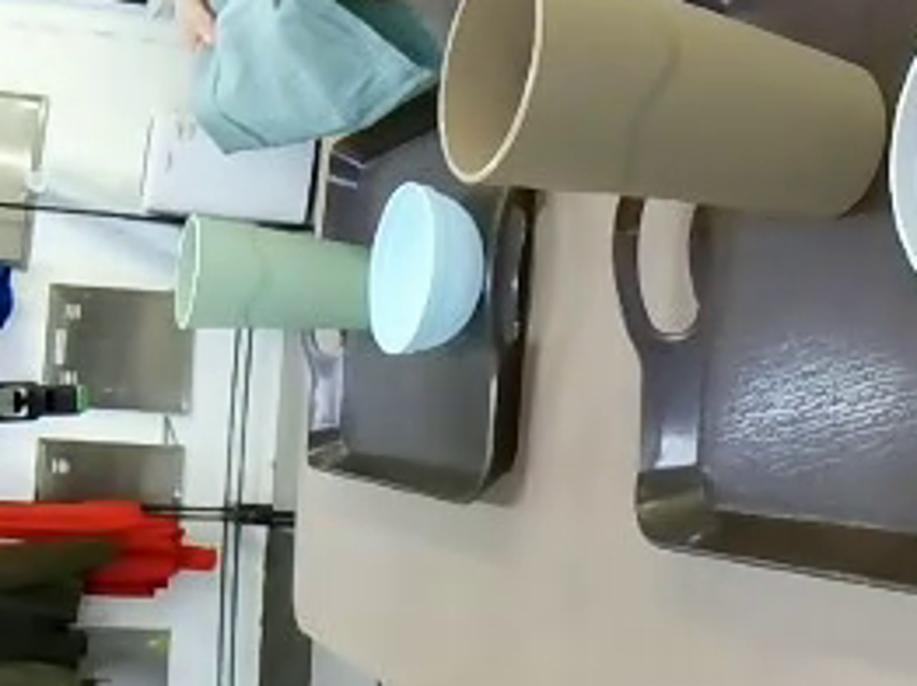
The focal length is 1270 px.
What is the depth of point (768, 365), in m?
0.55
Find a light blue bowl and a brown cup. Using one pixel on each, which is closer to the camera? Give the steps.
Light blue bowl: pixel (428, 260), depth ≈ 78.3 cm
Brown cup: pixel (596, 85), depth ≈ 41.3 cm
Comparison: 41.3 < 78.3
Closer to the camera: brown cup
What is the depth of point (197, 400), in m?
4.47
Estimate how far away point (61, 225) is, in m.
4.21
